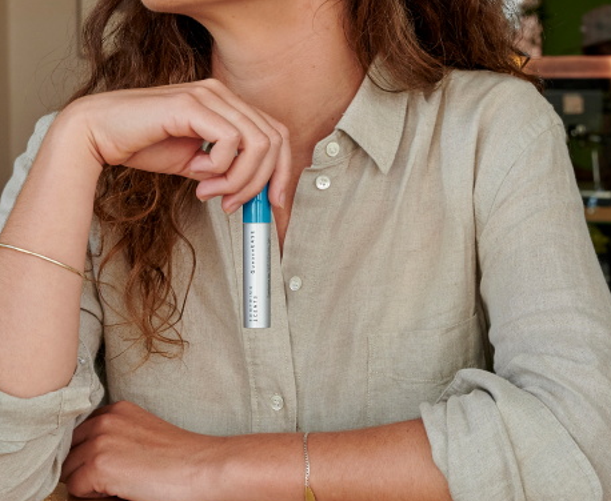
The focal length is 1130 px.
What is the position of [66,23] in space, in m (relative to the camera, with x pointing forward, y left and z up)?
(5.05, 1.08, 1.02)

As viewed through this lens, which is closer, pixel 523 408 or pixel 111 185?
pixel 523 408

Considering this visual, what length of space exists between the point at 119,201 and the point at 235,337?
0.22 m

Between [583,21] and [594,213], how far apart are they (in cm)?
134

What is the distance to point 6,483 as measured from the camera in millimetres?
1096

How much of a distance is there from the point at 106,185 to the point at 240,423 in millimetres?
345

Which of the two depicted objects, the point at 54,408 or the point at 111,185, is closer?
the point at 54,408

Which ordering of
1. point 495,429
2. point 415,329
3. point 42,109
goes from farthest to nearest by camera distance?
1. point 42,109
2. point 415,329
3. point 495,429

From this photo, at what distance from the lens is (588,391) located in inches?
44.4

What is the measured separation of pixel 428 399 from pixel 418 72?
410 millimetres

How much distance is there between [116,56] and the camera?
5.12ft

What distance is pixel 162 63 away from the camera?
5.05 ft

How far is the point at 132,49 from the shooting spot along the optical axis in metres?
1.55

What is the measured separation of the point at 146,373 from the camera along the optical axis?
139 cm

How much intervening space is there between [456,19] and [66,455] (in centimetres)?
76

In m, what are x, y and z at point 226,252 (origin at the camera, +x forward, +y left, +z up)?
(1.40, 0.10, 0.00)

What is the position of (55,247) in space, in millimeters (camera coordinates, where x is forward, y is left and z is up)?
(1143, 255, 3)

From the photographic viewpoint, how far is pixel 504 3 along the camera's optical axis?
161 centimetres

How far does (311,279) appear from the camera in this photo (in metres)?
1.36

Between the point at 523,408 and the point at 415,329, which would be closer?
the point at 523,408

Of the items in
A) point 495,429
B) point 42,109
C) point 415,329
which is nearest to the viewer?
point 495,429

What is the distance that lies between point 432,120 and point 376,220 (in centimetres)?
14

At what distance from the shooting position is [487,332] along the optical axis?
141 cm
